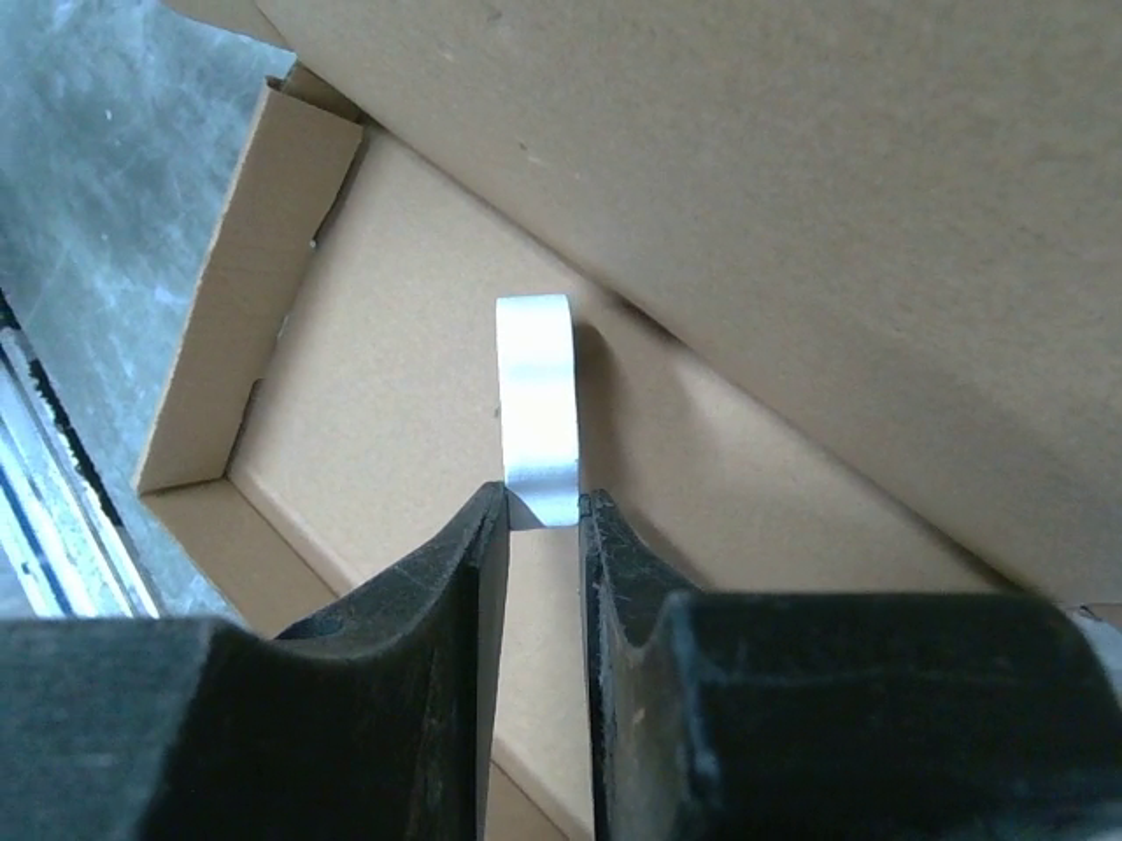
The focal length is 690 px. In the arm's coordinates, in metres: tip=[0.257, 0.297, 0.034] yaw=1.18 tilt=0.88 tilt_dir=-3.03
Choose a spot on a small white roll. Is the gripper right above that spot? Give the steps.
Small white roll: at (532, 323)
Going straight down, the gripper lands at: (559, 493)
Offset right in the image ≈ -0.004 m
Offset up in the image ≈ 0.036 m
Image right, in the arm's axes = (cos(yaw), sin(yaw)) = (cos(1.18), sin(1.18)) = (0.381, 0.925)
Image up, in the arm's axes = (-sin(yaw), cos(yaw)) = (-0.925, 0.381)
Move = offset right × image right + offset up × image up = -0.004 × (0.381, 0.925) + 0.036 × (-0.925, 0.381) = (-0.035, 0.010) m
New position = tip + move = (0.257, 0.297) + (-0.035, 0.010) = (0.222, 0.307) m
Length of the move = √((-0.035)² + 0.010²) = 0.036 m
Lined up (within 0.02 m)? 0.036 ≥ 0.02, so no
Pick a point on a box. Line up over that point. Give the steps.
Box: at (325, 430)
Going straight down, the gripper lands at: (559, 493)
Offset right in the image ≈ -0.099 m
Offset up in the image ≈ 0.002 m
Image right, in the arm's axes = (cos(yaw), sin(yaw)) = (cos(1.18), sin(1.18)) = (0.381, 0.925)
Image up, in the arm's axes = (-sin(yaw), cos(yaw)) = (-0.925, 0.381)
Move = offset right × image right + offset up × image up = -0.099 × (0.381, 0.925) + 0.002 × (-0.925, 0.381) = (-0.040, -0.091) m
New position = tip + move = (0.257, 0.297) + (-0.040, -0.091) = (0.217, 0.206) m
Length of the move = √((-0.040)² + (-0.091)²) = 0.099 m
Lined up already (within 0.02 m)? 0.099 ≥ 0.02, so no
